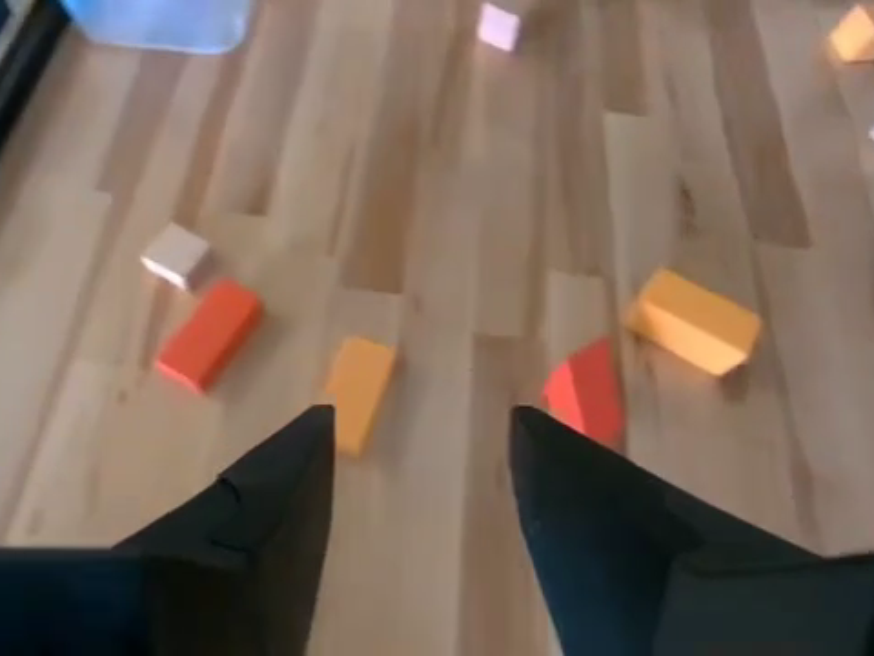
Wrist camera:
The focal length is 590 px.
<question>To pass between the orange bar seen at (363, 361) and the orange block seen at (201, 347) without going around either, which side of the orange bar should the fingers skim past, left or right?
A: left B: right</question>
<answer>A</answer>
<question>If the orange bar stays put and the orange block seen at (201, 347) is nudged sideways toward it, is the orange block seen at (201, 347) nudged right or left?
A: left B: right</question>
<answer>B</answer>
